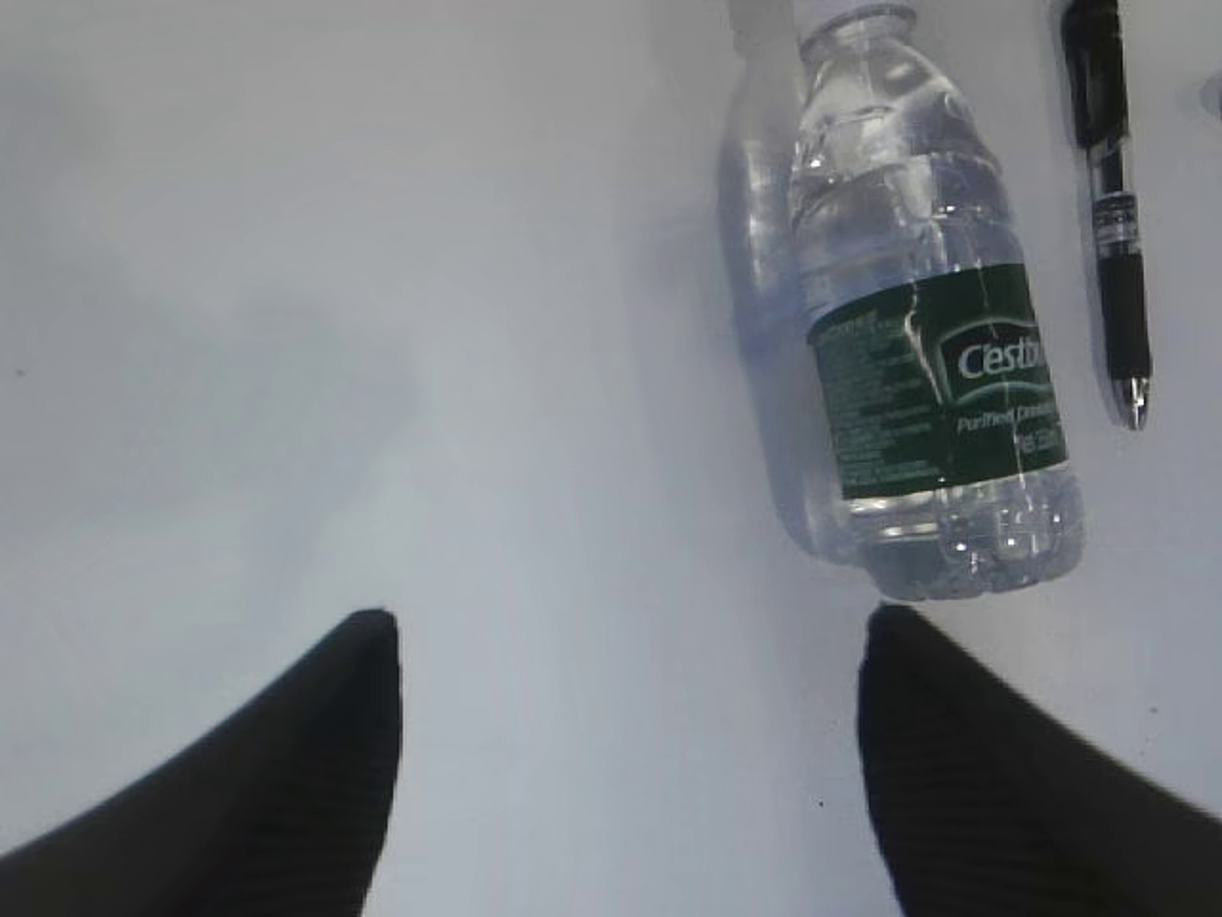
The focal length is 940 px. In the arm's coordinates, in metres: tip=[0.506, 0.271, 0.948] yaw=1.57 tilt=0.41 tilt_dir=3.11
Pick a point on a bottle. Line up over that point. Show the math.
Bottle: at (961, 507)
Spot straight below the gripper: (613, 550)
Gap right in the picture ≈ 0.088 m
Gap up in the picture ≈ 0.017 m
Picture right, in the arm's axes = (cos(yaw), sin(yaw)) = (cos(1.57), sin(1.57)) = (0.001, 1.000)
Picture up, in the arm's axes = (-sin(yaw), cos(yaw)) = (-1.000, 0.001)
Move = gap right × picture right + gap up × picture up = 0.088 × (0.001, 1.000) + 0.017 × (-1.000, 0.001) = (-0.017, 0.088) m
Goal = tip + move = (0.506, 0.271) + (-0.017, 0.088) = (0.489, 0.359) m
Length of the move = √((-0.017)² + 0.088²) = 0.090 m
Already lined up (within 0.02 m)? 0.090 ≥ 0.02, so no
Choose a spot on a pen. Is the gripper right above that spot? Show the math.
Pen: at (1121, 287)
Spot straight below the gripper: (613, 550)
Gap right in the picture ≈ 0.155 m
Gap up in the picture ≈ 0.083 m
Picture right, in the arm's axes = (cos(yaw), sin(yaw)) = (cos(1.57), sin(1.57)) = (0.001, 1.000)
Picture up, in the arm's axes = (-sin(yaw), cos(yaw)) = (-1.000, 0.001)
Move = gap right × picture right + gap up × picture up = 0.155 × (0.001, 1.000) + 0.083 × (-1.000, 0.001) = (-0.083, 0.155) m
Goal = tip + move = (0.506, 0.271) + (-0.083, 0.155) = (0.423, 0.426) m
Length of the move = √((-0.083)² + 0.155²) = 0.176 m
Lined up (within 0.02 m)? 0.176 ≥ 0.02, so no
